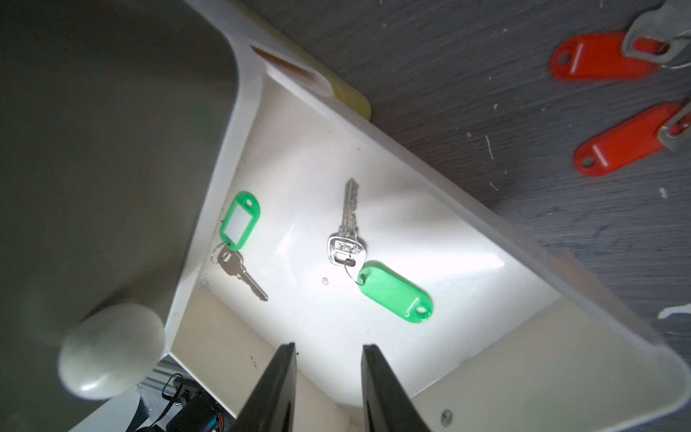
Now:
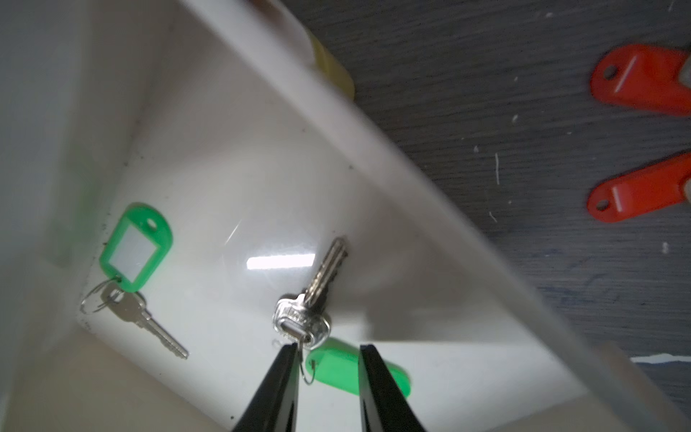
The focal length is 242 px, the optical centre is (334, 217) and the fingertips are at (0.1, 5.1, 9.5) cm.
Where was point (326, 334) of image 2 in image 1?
[363, 254]
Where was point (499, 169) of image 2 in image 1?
[491, 147]
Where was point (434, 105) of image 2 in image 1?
[431, 108]
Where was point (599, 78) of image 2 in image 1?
[557, 64]
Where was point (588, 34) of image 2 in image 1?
[540, 36]
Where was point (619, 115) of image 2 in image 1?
[583, 88]
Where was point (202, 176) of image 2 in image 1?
[280, 168]
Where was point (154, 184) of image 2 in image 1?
[251, 178]
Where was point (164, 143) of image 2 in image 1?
[261, 152]
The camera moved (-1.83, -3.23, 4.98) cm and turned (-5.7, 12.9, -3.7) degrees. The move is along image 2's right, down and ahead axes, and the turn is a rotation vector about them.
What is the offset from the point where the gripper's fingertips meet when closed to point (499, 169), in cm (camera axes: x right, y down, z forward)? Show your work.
In image 1: (491, 147)
Lens distortion: small
Without the rotation = (491, 147) rotated by (5.7, -12.9, 3.7) degrees = (430, 137)
Parallax in x = 430 − 499 = -69 px
Pixels from centre = 430 − 334 = 96 px
Depth = (focal length × move right − pixels from centre × move ahead) / parallax = (242 × (-1.83) − 96 × 4.98) / (-69) = (-442.86 − 478.08) / (-69) = -920.94 / (-69) = 13.3 cm
Right of the camera = (x − centre x) × depth / focal length = (499 − 334) × 13.3 / 242 = 9.1 cm
Down from the camera = (y − centre y) × depth / focal length = (169 − 217) × 13.3 / 242 = -2.6 cm
Offset = (right, down, depth) − fingertips = (9.1, -2.6, 13.3) − (0.1, 5.1, 9.5) = (9.0, -7.7, 3.8) cm
Between the fingers? no
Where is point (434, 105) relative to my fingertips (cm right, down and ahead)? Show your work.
In image 1: (431, 108)
Lens distortion: small
Without the rotation = (431, 108) rotated by (5.7, -12.9, 3.7) degrees = (382, 91)
Parallax in x = 382 − 434 = -52 px
Pixels from centre = 382 − 334 = 48 px
Depth = (focal length × move right − pixels from centre × move ahead) / parallax = (242 × (-1.83) − 48 × 4.98) / (-52) = (-442.86 − 239.04) / (-52) = -681.9 / (-52) = 13.1 cm
Right of the camera ≈ 5.4 cm
Down from the camera ≈ -5.7 cm
Offset = (right, down, depth) − fingertips = (5.4, -5.7, 13.1) − (0.1, 5.1, 9.5) = (5.3, -10.8, 3.6) cm
Between the fingers? no
